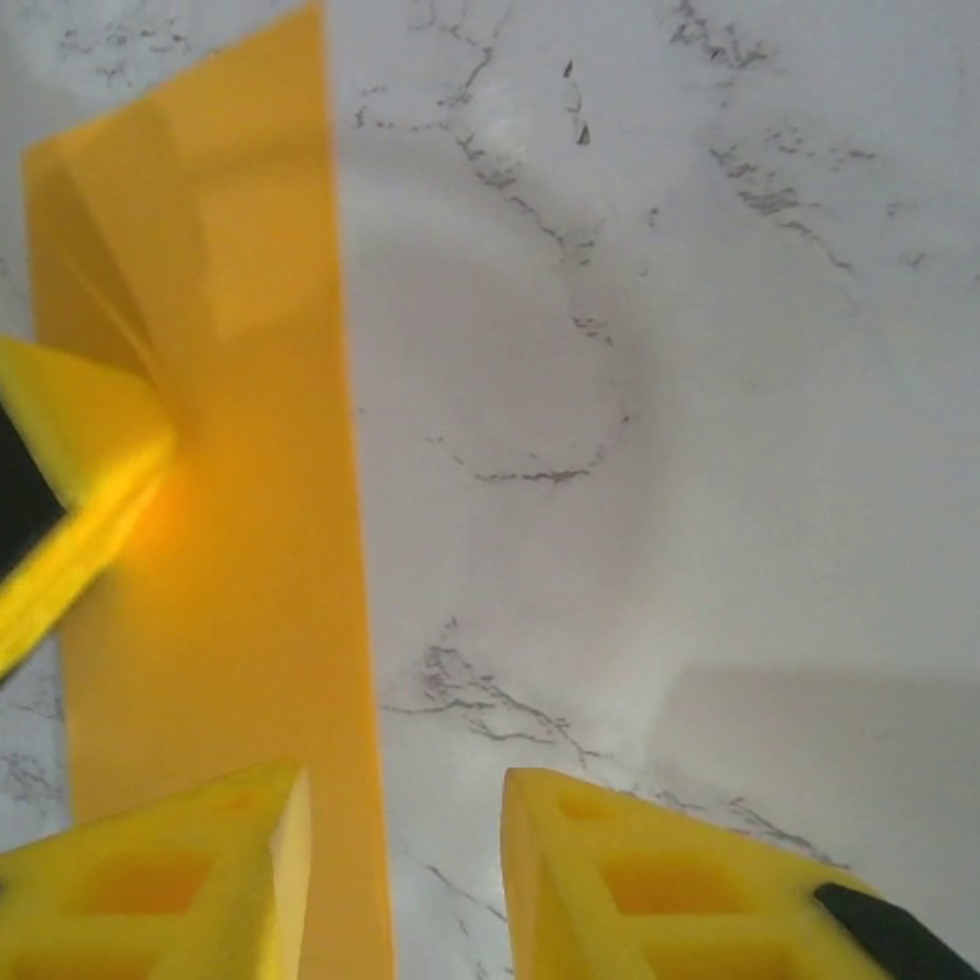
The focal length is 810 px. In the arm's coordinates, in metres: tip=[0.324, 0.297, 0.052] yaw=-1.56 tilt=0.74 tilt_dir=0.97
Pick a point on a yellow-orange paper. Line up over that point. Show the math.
Yellow-orange paper: pixel (184, 209)
Where the gripper would land: (558, 725)
Offset right in the image: about -0.084 m
Offset up in the image: about 0.094 m
Image right, in the arm's axes = (cos(yaw), sin(yaw)) = (cos(-1.56), sin(-1.56)) = (0.011, -1.000)
Image up, in the arm's axes = (-sin(yaw), cos(yaw)) = (1.000, 0.011)
Move = offset right * image right + offset up * image up = -0.084 * (0.011, -1.000) + 0.094 * (1.000, 0.011) = (0.093, 0.085) m
Goal = tip + move = (0.324, 0.297) + (0.093, 0.085) = (0.417, 0.382) m
Length of the move = sqrt(0.093^2 + 0.085^2) = 0.126 m
Lined up before moving (within 0.02 m)? 0.126 >= 0.02, so no
